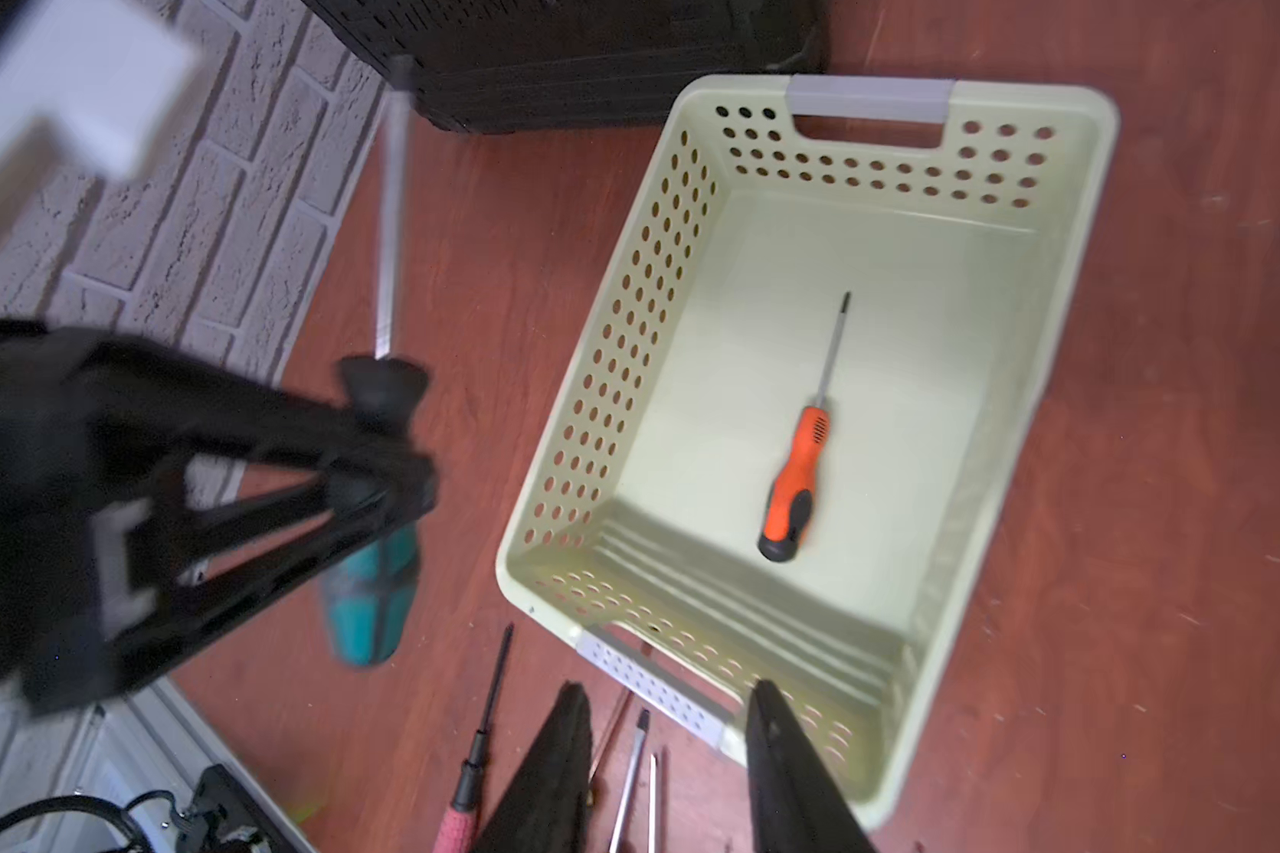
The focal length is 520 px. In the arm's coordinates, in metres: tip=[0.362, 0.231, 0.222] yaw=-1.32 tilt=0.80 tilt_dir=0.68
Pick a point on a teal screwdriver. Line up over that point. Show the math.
Teal screwdriver: at (372, 598)
Spot straight below the gripper: (832, 617)
Gap right in the picture ≈ -0.117 m
Gap up in the picture ≈ 0.015 m
Picture right, in the arm's axes = (cos(yaw), sin(yaw)) = (cos(-1.32), sin(-1.32)) = (0.248, -0.969)
Picture up, in the arm's axes = (-sin(yaw), cos(yaw)) = (0.969, 0.248)
Move = gap right × picture right + gap up × picture up = -0.117 × (0.248, -0.969) + 0.015 × (0.969, 0.248) = (-0.014, 0.117) m
Goal = tip + move = (0.362, 0.231) + (-0.014, 0.117) = (0.348, 0.348) m
Length of the move = √((-0.014)² + 0.117²) = 0.118 m
Already lined up (within 0.02 m)? 0.118 ≥ 0.02, so no
